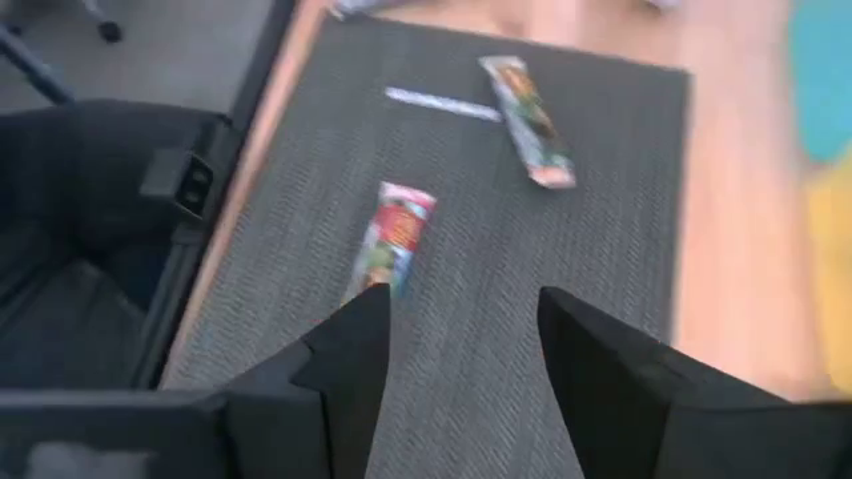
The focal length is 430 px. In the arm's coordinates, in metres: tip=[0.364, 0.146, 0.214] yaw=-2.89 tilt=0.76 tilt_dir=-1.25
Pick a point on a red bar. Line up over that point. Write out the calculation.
Red bar: at (393, 240)
Going straight down, the gripper lands at: (463, 380)
Offset right in the image ≈ -0.048 m
Offset up in the image ≈ 0.097 m
Image right, in the arm's axes = (cos(yaw), sin(yaw)) = (cos(-2.89), sin(-2.89)) = (-0.969, -0.249)
Image up, in the arm's axes = (-sin(yaw), cos(yaw)) = (0.249, -0.969)
Move = offset right × image right + offset up × image up = -0.048 × (-0.969, -0.249) + 0.097 × (0.249, -0.969) = (0.071, -0.082) m
Target = tip + move = (0.364, 0.146) + (0.071, -0.082) = (0.435, 0.064) m
Length of the move = √(0.071² + (-0.082)²) = 0.108 m
Lined up to begin with (within 0.02 m)? 0.108 ≥ 0.02, so no
